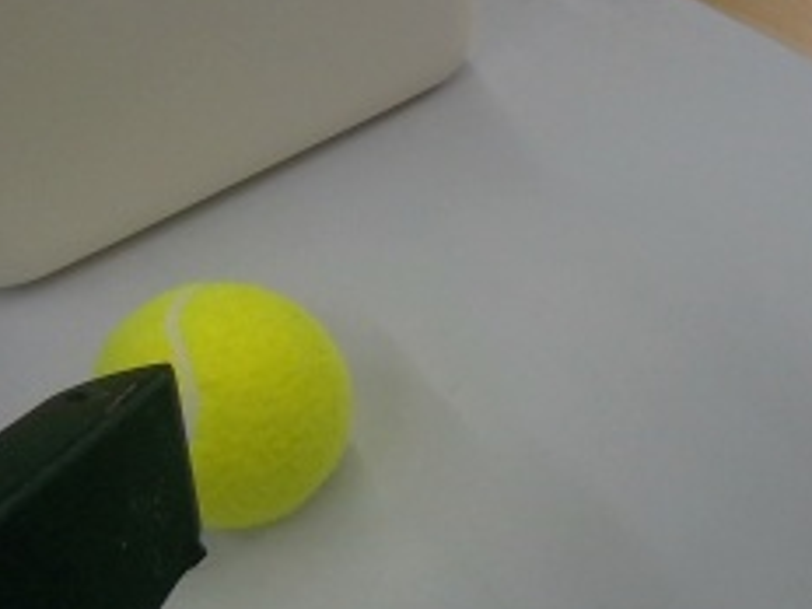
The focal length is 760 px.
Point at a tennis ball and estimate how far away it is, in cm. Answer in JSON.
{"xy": [253, 358], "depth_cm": 18.3}
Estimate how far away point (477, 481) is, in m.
0.231
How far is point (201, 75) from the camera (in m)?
0.260
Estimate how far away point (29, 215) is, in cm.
25.4
